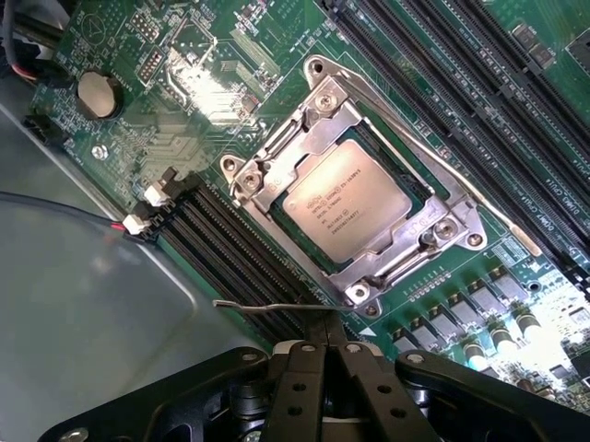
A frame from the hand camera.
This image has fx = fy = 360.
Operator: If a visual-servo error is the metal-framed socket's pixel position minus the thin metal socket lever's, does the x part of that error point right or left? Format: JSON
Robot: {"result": "right"}
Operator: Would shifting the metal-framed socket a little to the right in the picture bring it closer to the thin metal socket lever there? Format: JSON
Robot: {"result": "no"}
